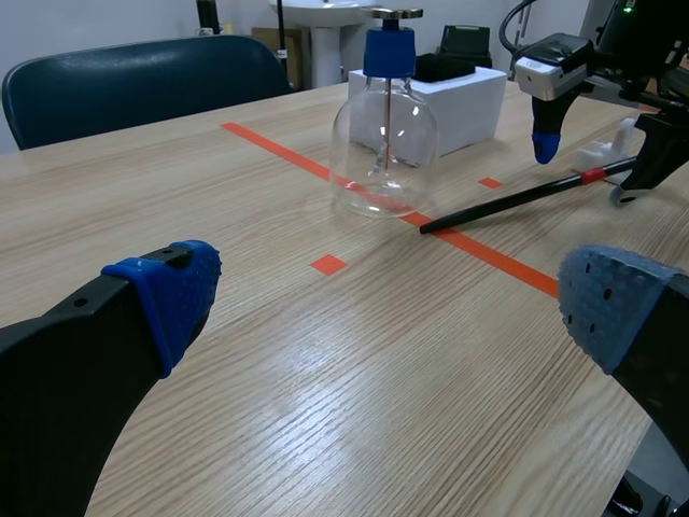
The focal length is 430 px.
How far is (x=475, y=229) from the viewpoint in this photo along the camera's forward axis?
1.153ft

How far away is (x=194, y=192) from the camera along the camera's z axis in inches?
15.46

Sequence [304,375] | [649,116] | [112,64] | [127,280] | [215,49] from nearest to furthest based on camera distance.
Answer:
[127,280] < [304,375] < [649,116] < [112,64] < [215,49]

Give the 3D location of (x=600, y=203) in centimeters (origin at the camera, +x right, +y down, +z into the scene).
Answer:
(23.9, -6.0, 39.8)

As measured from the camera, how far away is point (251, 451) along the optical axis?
190mm

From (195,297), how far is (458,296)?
0.21 metres

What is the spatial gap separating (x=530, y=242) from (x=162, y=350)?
312 millimetres

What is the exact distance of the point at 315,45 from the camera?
2.29 m

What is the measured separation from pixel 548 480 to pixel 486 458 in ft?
0.09

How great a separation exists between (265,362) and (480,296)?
14.7cm

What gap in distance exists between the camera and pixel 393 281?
11.53 inches

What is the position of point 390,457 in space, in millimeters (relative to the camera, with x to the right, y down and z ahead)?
(19, 86, 190)

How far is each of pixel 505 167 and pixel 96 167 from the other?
1.410 ft

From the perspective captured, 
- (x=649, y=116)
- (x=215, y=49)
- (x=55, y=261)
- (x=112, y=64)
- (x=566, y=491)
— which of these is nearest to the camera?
(x=566, y=491)

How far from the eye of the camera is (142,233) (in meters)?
0.33

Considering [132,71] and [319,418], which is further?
[132,71]

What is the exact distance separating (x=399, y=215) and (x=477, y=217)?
6.5 centimetres

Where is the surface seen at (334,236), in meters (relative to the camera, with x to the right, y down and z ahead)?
(-0.011, -0.024, 0.337)

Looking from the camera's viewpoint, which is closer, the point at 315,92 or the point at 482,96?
the point at 482,96

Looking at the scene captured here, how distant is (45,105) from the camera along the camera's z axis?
0.49 meters

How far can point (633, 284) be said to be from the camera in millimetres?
83

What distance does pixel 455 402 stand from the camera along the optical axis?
0.705 ft

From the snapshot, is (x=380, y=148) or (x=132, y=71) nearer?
(x=380, y=148)
